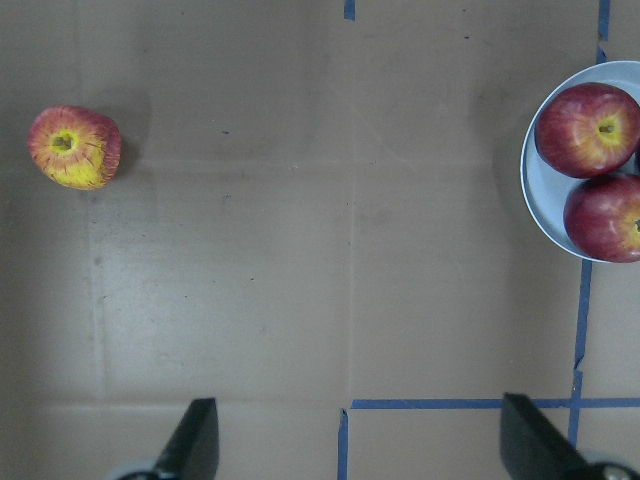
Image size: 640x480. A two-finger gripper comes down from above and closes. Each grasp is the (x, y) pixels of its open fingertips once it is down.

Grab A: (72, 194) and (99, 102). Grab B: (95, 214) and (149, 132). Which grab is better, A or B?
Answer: A

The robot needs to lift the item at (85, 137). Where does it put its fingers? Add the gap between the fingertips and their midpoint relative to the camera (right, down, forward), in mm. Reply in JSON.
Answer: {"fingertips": [[79, 199], [87, 97]], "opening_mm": 89, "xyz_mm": [-212, -77, 404]}

